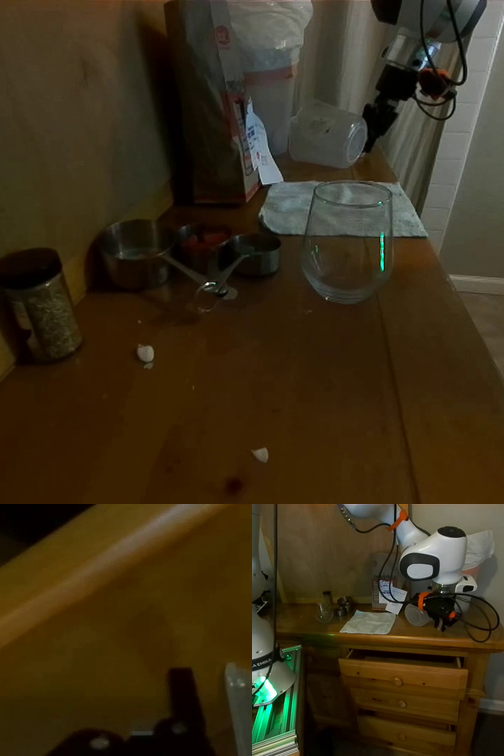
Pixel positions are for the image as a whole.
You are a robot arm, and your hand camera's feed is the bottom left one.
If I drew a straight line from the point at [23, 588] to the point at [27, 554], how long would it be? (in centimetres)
1.6
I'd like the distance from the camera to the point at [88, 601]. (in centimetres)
15.8
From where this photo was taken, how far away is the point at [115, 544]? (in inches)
6.2
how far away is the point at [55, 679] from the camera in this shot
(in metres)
0.171
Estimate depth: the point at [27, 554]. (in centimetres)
17.6
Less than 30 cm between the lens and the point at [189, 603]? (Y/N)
Y.
